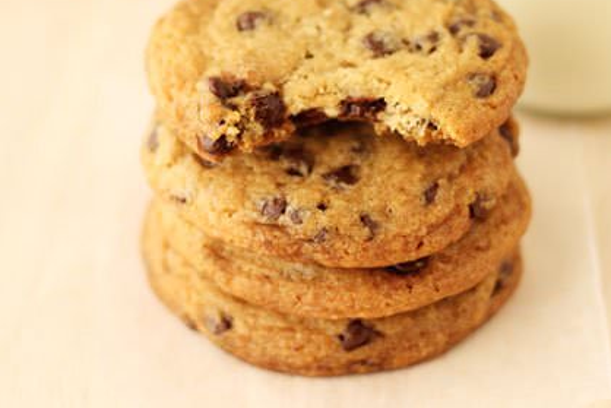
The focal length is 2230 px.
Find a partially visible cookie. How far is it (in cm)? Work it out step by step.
Position in the image: (319, 334)
Edge pixels: (158, 296), (480, 325)
Span in pixels = √((480 − 158)² + (325 − 296)²) = 323 px
Physical span ≈ 6.7 cm
Depth = focal length × physical span ÷ span in pixels = 2230 × 6.7 ÷ 323 = 46.3 cm
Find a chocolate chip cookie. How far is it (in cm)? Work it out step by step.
Position in the image: (332, 54)
Edge pixels: (148, 57), (525, 54)
Span in pixels = √((525 − 148)² + (57 − 54)²) = 377 px
Physical span ≈ 7.9 cm
Depth = focal length × physical span ÷ span in pixels = 2230 × 7.9 ÷ 377 = 46.7 cm
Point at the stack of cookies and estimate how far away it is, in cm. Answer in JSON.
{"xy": [334, 164], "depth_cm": 46.1}
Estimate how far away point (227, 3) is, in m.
0.486
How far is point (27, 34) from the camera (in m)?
0.577
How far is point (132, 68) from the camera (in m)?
0.563
